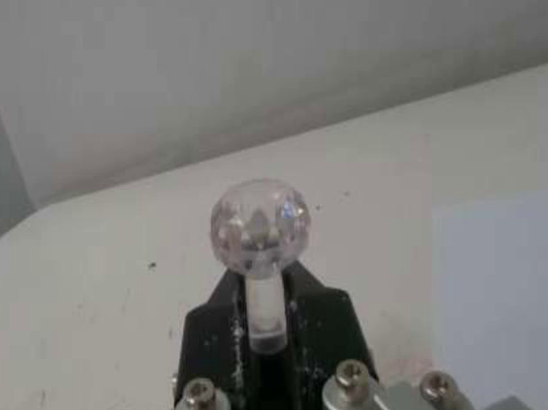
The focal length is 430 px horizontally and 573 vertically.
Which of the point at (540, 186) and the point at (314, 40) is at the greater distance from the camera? the point at (314, 40)
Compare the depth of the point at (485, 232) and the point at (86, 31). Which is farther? the point at (86, 31)
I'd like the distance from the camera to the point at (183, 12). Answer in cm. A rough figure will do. 49 centimeters
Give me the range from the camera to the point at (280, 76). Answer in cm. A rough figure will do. 48 centimeters
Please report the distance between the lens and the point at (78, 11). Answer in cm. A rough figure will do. 53 centimeters
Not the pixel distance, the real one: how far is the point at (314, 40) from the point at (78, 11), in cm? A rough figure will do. 30 centimeters
